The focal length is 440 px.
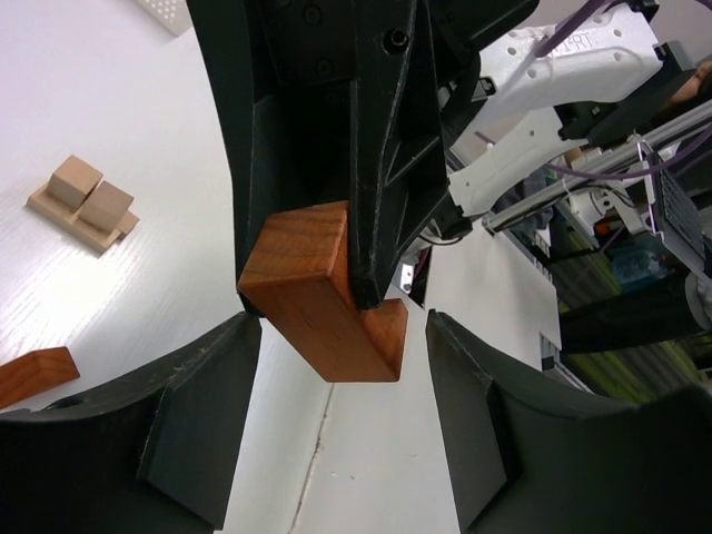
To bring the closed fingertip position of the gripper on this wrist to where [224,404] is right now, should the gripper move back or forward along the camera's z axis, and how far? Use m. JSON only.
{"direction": "back", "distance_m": 0.035}

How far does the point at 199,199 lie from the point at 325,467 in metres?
0.340

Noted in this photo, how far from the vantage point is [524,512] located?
0.230 feet

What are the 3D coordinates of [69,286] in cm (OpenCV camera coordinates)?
(-25.8, 1.7, 38.4)

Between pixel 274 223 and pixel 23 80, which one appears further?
pixel 23 80

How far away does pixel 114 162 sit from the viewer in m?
0.458

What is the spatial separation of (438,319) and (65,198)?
0.394 meters

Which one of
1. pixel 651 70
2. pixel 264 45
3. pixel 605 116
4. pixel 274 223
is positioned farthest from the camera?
pixel 605 116

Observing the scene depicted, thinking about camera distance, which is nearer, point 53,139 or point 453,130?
point 453,130

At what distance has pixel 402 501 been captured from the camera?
0.538 metres

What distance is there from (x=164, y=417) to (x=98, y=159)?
1.502ft

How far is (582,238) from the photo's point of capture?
5.170 feet

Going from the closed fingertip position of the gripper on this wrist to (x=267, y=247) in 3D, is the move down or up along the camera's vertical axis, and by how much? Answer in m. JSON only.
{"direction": "up", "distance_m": 0.024}

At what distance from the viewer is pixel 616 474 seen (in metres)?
0.047

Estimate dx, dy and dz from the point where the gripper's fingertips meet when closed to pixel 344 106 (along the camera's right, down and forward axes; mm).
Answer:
(0, -82, 23)

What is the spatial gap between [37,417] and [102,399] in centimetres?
1.6

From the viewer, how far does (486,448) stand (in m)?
0.083

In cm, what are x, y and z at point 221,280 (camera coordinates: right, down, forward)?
(-15.6, 1.5, 49.2)

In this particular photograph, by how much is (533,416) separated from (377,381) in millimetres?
93

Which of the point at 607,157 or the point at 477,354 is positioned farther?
the point at 607,157

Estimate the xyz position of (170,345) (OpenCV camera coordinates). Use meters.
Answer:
(-0.185, 0.076, 0.425)

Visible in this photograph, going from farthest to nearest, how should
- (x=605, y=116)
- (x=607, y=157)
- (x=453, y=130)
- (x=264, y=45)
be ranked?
(x=607, y=157) → (x=605, y=116) → (x=453, y=130) → (x=264, y=45)

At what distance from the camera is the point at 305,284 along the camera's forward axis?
115mm

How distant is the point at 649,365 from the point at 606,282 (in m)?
0.804

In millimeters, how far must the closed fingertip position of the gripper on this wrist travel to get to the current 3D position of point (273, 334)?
378

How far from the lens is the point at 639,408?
0.138ft

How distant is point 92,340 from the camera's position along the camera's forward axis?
380mm
